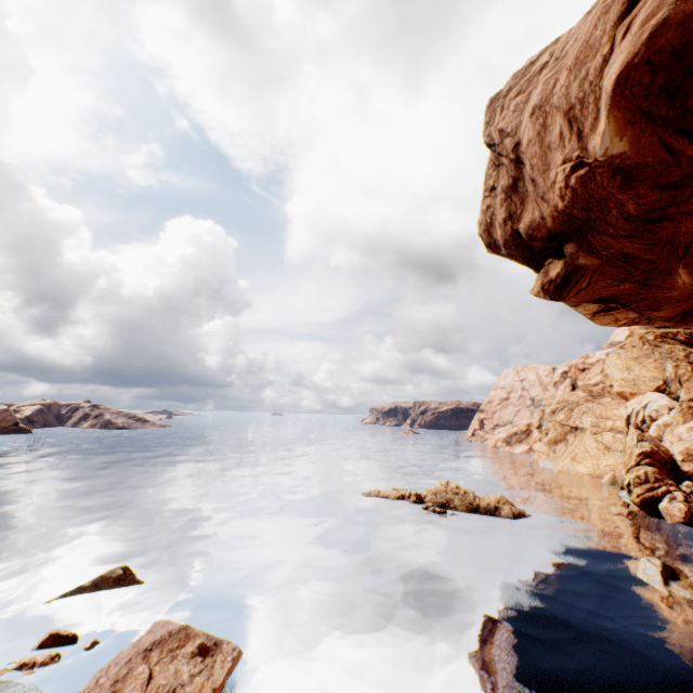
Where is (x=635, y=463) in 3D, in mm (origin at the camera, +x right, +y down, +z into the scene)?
(31777, 12937, 38156)

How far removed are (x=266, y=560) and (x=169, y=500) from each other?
19.3 meters

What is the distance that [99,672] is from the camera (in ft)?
36.8

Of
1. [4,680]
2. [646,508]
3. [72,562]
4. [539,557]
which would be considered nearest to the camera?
[4,680]

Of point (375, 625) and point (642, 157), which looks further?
point (375, 625)

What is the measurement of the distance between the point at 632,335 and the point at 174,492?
78.6 m

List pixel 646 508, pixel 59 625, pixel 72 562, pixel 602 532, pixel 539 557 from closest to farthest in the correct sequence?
pixel 59 625 → pixel 72 562 → pixel 539 557 → pixel 602 532 → pixel 646 508

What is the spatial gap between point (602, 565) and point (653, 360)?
5123 centimetres

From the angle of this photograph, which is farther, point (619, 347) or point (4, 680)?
point (619, 347)

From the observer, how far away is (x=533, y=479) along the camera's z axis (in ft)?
178

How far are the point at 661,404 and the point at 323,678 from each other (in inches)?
2385

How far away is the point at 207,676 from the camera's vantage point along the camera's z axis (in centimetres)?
1130

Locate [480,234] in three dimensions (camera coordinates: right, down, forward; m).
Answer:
(10.49, -8.79, 27.17)

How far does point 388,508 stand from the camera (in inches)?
1421

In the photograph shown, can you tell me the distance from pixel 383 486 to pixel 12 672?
38004 mm

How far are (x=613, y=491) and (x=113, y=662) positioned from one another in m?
57.4

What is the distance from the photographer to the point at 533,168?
756 inches

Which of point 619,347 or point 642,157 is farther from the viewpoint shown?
point 619,347

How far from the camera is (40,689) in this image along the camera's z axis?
12.5 metres

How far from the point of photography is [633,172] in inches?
564

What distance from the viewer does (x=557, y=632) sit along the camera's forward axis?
1644cm

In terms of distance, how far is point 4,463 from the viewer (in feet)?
181

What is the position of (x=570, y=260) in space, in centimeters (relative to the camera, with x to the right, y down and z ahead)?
(1272, -490, 1972)
